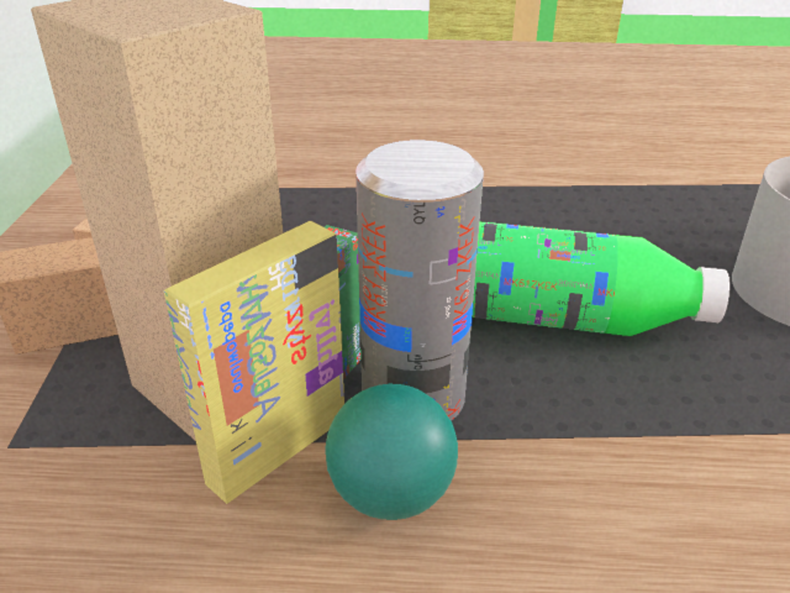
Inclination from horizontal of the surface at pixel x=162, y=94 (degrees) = 90
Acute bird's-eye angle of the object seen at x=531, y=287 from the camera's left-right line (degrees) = 11
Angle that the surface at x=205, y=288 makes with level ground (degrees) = 1
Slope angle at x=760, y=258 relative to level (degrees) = 89
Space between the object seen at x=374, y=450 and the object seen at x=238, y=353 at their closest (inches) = 0.8
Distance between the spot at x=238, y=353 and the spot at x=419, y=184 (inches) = 3.8
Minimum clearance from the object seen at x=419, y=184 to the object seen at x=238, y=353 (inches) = 0.4
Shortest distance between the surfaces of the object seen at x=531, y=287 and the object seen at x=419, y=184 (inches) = 1.3
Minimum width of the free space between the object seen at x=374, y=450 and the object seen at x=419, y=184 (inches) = 0.3
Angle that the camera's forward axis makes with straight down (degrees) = 55
